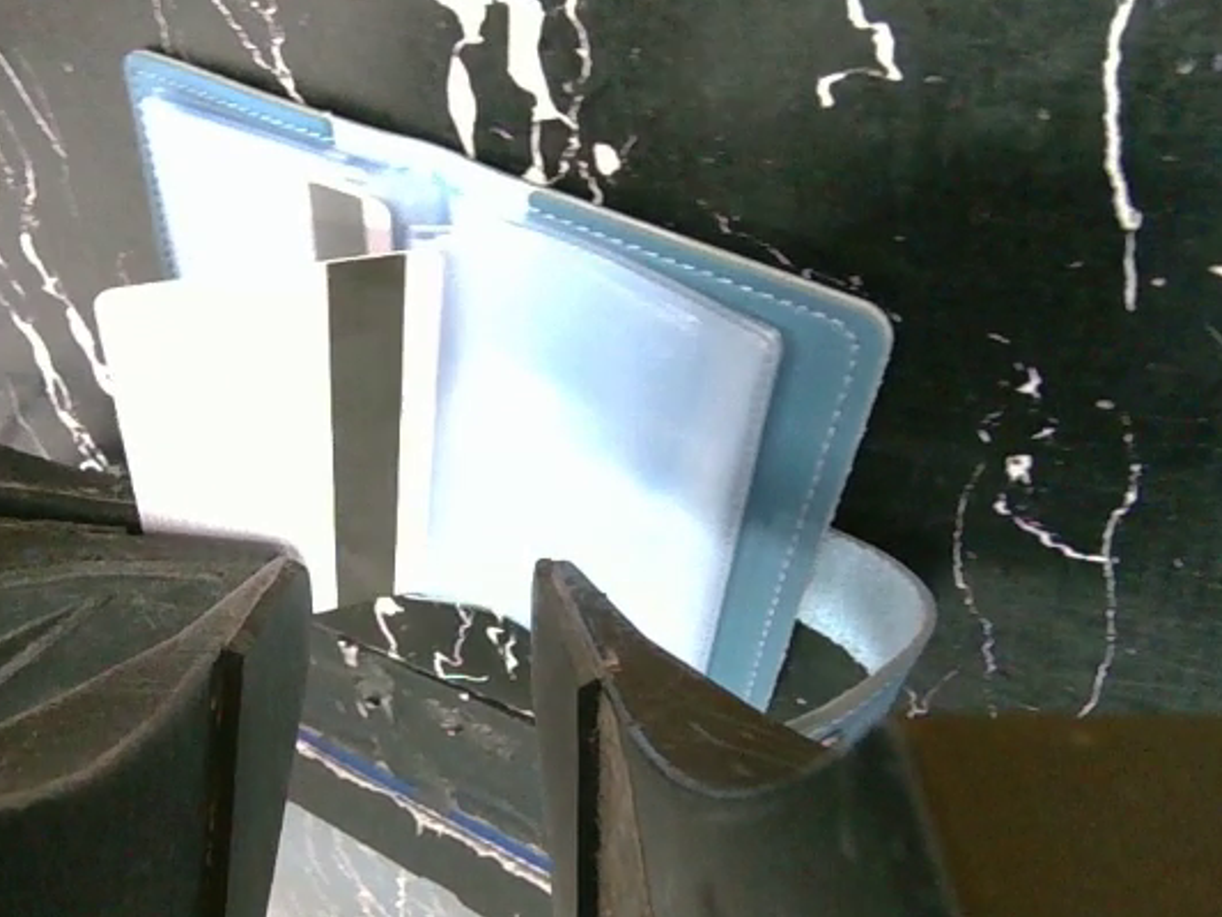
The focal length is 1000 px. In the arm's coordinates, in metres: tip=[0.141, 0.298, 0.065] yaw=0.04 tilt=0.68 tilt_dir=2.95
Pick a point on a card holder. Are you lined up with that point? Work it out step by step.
Card holder: at (637, 394)
Where the gripper would land if lowered vertically: (577, 429)
Offset right in the picture ≈ 0.010 m
Offset up in the picture ≈ 0.012 m
Picture right, in the arm's axes = (cos(yaw), sin(yaw)) = (cos(0.04), sin(0.04)) = (0.999, 0.040)
Picture up, in the arm's axes = (-sin(yaw), cos(yaw)) = (-0.040, 0.999)
Move = offset right × picture right + offset up × picture up = 0.010 × (0.999, 0.040) + 0.012 × (-0.040, 0.999) = (0.010, 0.012) m
Goal = tip + move = (0.141, 0.298) + (0.010, 0.012) = (0.151, 0.310) m
Length of the move = √(0.010² + 0.012²) = 0.016 m
Lined up (within 0.02 m)? 0.016 < 0.02, so yes
